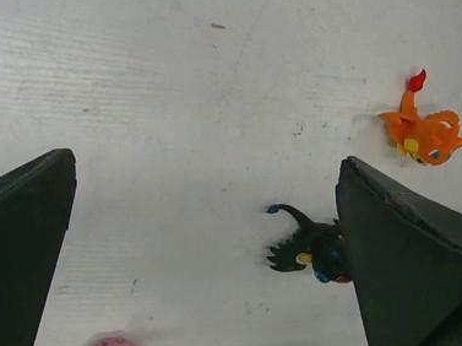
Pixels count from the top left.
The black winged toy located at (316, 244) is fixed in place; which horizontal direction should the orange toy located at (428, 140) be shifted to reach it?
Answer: left
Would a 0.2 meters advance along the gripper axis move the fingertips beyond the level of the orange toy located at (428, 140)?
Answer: yes
